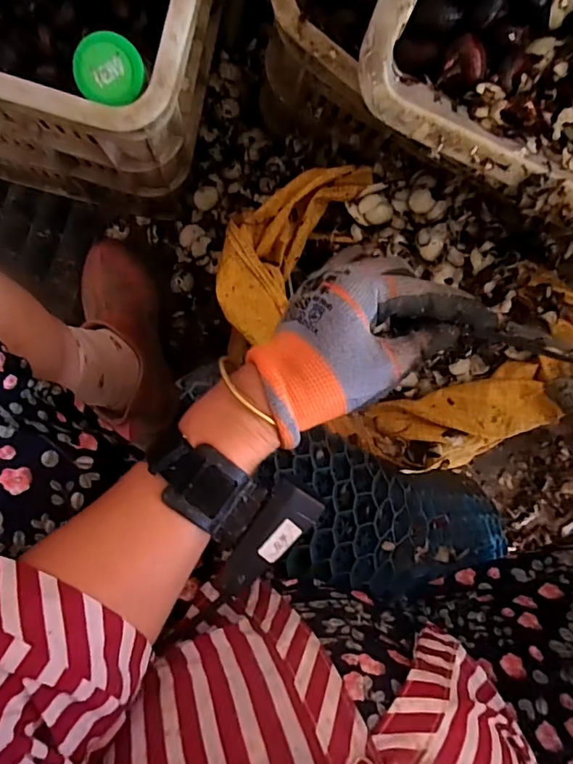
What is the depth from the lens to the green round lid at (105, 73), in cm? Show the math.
Opposite edges: (109, 31), (109, 106)
Physical size across the line of sight ≈ 5.2 cm
Size in pixels = 106 - 31 = 75 px
Focal length ≈ 510 px
Depth = focal length * physical size / size in pixels = 510 * 5.2 / 75 = 35.4 cm
